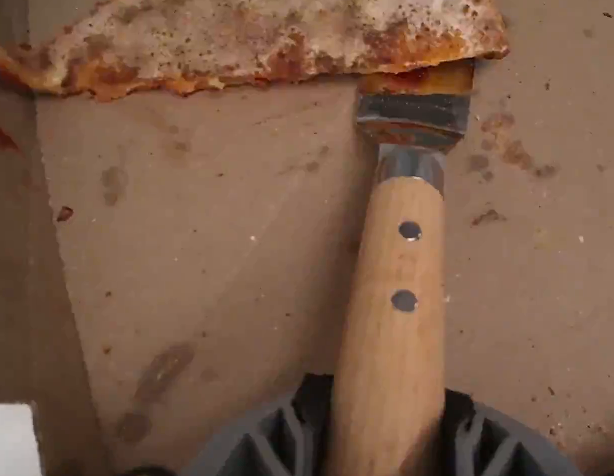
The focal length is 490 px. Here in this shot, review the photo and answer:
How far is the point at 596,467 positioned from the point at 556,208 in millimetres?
91

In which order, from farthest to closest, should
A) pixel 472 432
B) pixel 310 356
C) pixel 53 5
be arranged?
pixel 53 5, pixel 310 356, pixel 472 432

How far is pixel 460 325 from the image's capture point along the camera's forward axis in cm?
15.4

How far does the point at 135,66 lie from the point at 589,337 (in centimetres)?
19.9

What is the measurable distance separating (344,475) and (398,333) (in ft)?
0.113

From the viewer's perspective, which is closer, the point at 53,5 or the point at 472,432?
the point at 472,432

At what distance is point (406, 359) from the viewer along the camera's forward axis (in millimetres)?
109

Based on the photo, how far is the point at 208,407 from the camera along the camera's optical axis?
14.9 centimetres

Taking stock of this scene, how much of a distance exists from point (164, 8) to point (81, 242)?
0.104 meters

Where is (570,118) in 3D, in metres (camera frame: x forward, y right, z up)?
(0.186, 0.107, 0.051)

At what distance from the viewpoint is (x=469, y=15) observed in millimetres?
188

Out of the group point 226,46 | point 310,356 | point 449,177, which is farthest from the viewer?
point 226,46

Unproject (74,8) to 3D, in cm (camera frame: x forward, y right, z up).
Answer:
(22.9, -11.1, 10.7)

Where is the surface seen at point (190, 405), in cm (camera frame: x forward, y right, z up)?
(15.0, -3.6, -5.1)

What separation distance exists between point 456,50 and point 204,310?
136 millimetres

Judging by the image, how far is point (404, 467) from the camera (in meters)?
0.096

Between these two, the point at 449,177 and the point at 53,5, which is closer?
the point at 449,177

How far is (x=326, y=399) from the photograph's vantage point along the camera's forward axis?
11.2 cm

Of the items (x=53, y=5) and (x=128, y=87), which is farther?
(x=53, y=5)

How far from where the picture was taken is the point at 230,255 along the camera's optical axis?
170mm

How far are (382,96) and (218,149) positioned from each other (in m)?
0.065

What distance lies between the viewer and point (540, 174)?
0.577 ft

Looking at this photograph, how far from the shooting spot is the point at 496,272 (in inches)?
6.32
